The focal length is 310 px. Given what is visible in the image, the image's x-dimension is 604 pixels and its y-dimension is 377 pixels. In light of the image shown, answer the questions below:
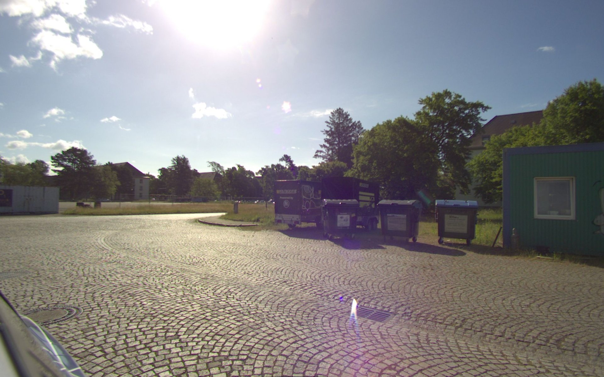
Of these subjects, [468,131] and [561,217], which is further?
[468,131]

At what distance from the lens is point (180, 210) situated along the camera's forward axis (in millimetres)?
38459

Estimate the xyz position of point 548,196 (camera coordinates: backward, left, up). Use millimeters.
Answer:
(-10391, -8325, -304)

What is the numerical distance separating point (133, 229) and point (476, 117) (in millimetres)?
30977

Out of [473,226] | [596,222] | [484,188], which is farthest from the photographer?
[484,188]

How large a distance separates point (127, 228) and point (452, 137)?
32.1m

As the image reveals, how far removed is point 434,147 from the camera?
100 feet

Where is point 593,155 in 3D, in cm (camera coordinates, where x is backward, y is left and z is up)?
(-836, -789, 81)

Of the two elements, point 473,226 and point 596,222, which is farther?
point 473,226

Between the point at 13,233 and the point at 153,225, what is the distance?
6.59 m

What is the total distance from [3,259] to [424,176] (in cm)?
2921

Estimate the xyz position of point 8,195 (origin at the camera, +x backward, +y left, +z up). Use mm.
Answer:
(-27653, 25504, -733)

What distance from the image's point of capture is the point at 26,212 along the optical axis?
28.7 metres

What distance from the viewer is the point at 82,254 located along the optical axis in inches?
326

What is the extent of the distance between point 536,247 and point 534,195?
4.74 feet

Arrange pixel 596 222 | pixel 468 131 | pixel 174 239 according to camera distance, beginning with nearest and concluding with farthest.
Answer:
pixel 596 222 → pixel 174 239 → pixel 468 131

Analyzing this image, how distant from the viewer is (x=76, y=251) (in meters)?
8.78

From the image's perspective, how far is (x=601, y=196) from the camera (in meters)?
8.26

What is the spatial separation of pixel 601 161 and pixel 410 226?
512 cm

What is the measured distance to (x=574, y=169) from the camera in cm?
855

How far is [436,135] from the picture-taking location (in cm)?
3483

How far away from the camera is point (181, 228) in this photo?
51.8ft

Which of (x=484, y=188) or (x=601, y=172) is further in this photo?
(x=484, y=188)
